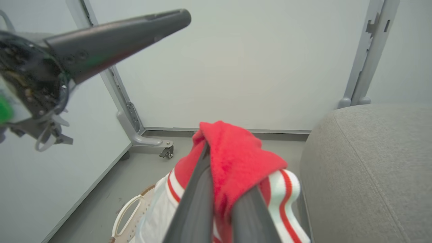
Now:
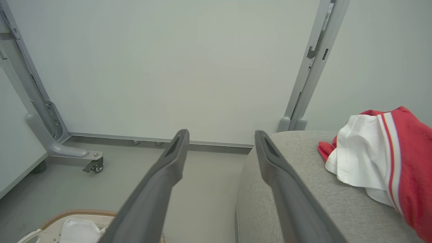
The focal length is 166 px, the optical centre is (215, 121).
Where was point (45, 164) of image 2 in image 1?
[128, 153]
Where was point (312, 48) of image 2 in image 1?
[371, 22]
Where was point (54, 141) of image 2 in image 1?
[136, 133]
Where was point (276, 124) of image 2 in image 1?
[335, 105]
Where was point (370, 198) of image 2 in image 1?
out of view
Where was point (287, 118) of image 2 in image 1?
[347, 99]
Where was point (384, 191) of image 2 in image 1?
out of view
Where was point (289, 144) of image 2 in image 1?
[356, 116]
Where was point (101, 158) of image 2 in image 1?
[172, 146]
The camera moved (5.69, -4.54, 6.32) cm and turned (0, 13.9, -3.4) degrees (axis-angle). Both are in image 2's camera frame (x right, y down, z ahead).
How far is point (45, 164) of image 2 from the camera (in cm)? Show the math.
Match in image 1: (128, 153)
Lens distortion: too large to triangulate
Depth by eye ≈ 64.3 cm
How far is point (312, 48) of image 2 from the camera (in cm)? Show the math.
Match in image 1: (371, 22)
Lens distortion: too large to triangulate
Depth by eye ≈ 52.1 cm
